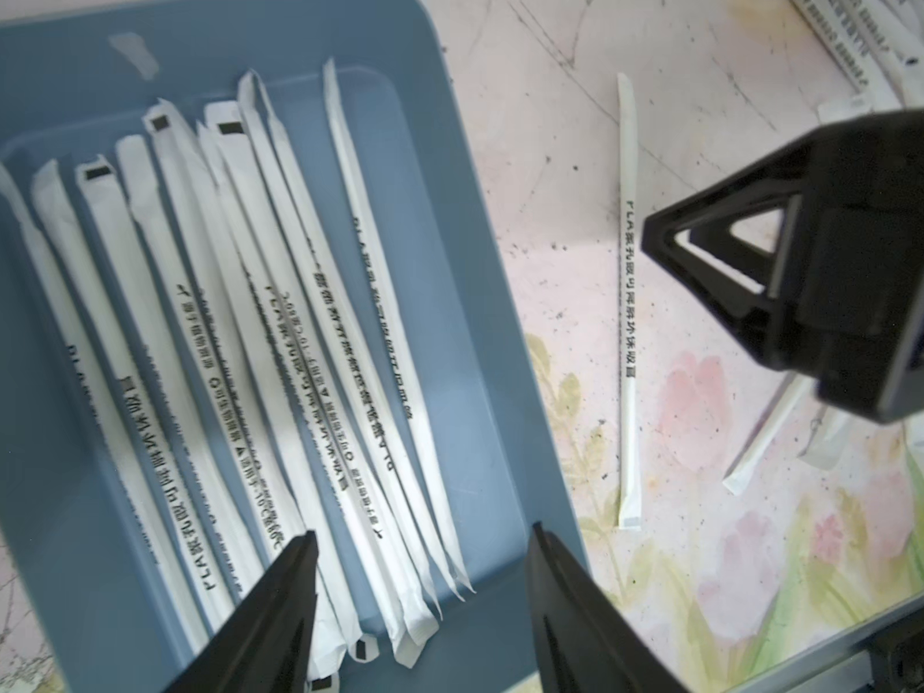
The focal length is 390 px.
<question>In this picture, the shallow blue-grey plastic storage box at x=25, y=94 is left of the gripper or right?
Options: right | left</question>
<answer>left</answer>
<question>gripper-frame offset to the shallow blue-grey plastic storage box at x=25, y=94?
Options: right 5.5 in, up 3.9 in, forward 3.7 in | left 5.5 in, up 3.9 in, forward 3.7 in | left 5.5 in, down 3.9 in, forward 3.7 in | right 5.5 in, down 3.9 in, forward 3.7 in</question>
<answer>left 5.5 in, up 3.9 in, forward 3.7 in</answer>
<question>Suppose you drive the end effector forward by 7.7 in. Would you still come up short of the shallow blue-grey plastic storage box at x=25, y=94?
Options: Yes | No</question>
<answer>No</answer>
